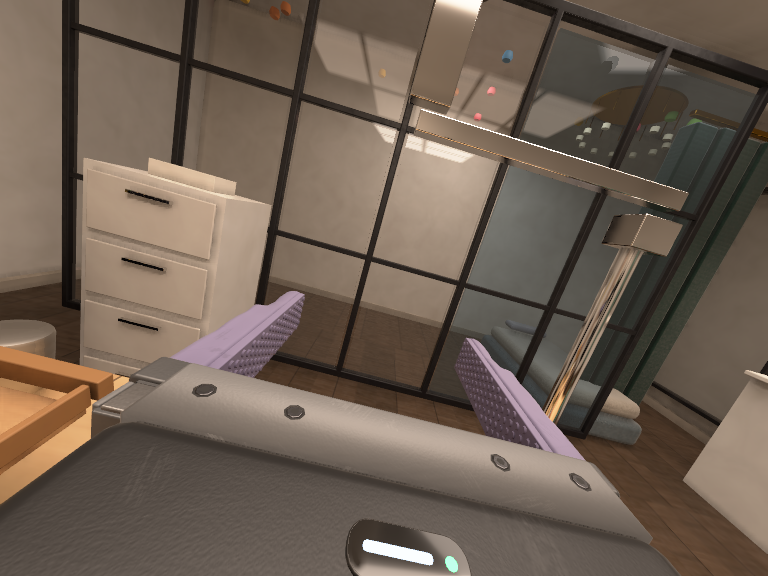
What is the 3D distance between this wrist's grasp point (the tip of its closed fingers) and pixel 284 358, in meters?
2.079

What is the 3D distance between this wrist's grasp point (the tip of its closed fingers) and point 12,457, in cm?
34.3

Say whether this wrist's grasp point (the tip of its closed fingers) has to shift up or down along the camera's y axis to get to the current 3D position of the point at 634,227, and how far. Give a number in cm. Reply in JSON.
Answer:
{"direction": "up", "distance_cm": 12.1}

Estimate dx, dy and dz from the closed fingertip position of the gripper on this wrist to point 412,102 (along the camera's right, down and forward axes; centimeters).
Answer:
(4.3, -30.3, 21.6)

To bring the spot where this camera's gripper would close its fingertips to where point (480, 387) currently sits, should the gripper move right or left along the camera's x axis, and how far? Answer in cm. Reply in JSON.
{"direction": "right", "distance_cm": 5.3}

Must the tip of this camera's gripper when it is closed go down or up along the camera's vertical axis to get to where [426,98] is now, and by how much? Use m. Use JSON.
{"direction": "up", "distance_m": 0.295}

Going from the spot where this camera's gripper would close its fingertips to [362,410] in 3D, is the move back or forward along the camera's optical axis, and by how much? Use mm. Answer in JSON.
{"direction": "back", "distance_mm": 114}

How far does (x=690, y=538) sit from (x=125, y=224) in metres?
3.422

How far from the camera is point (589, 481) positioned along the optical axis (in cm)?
6.7

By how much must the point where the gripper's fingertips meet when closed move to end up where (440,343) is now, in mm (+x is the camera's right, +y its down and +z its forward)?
(421, 382, 1829)

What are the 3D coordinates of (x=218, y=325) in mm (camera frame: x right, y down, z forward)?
(-817, 185, 1339)

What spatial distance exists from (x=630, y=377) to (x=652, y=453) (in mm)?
639

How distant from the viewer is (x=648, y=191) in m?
0.404

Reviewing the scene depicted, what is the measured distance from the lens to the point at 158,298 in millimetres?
1209

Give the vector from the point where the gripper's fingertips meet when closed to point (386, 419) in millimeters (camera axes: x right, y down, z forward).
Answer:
(2, 4, -115)

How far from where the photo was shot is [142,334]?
4.102 ft

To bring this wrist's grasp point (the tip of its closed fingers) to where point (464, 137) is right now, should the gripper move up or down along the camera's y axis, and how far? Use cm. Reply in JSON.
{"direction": "up", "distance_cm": 24.6}

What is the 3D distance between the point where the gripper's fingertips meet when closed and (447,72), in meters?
0.386

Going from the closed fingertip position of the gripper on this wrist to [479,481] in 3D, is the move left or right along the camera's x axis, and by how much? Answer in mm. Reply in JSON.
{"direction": "right", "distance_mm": 22}

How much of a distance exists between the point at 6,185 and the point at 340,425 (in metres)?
3.387
